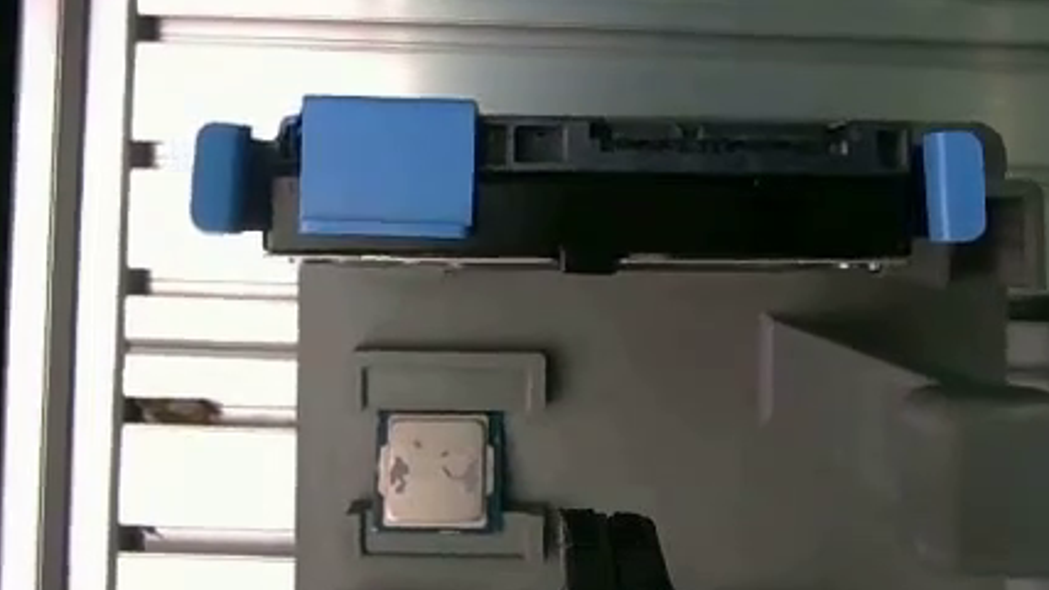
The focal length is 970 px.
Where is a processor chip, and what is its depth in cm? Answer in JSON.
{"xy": [436, 460], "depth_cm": 28.7}
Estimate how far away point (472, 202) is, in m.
0.146
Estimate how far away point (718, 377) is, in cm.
29.8
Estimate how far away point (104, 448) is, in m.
0.301
